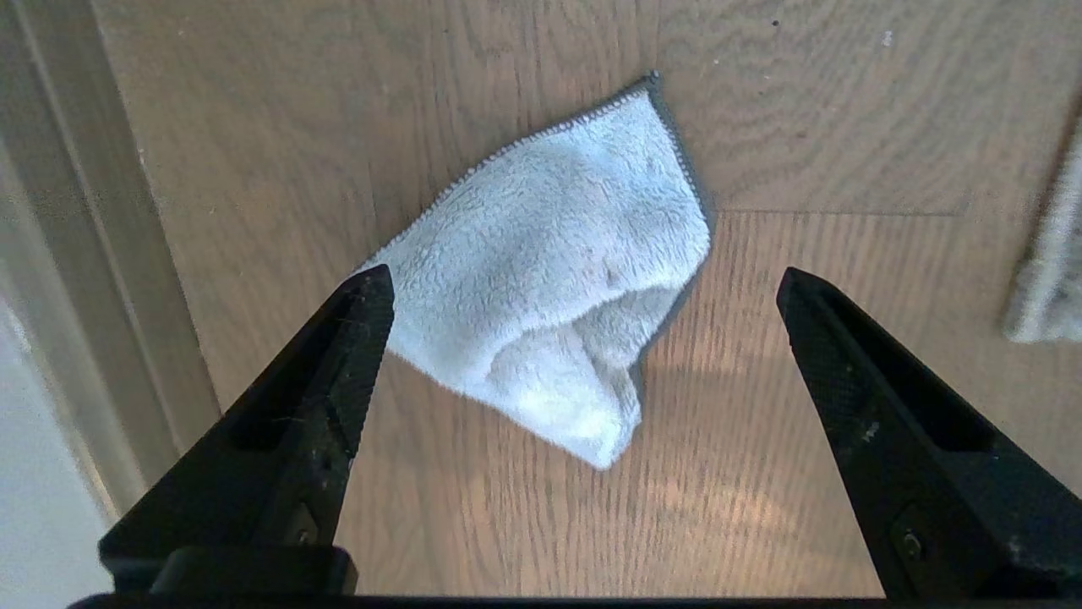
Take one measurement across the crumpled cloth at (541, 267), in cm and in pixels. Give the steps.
True size: about 13.6 cm
Edges: (472, 398), (641, 83)
Apparent size = sqrt((641 - 472)^2 + (398 - 83)^2) = 357 px
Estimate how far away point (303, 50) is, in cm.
22.6
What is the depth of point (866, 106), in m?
0.207
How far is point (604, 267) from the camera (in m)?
0.205
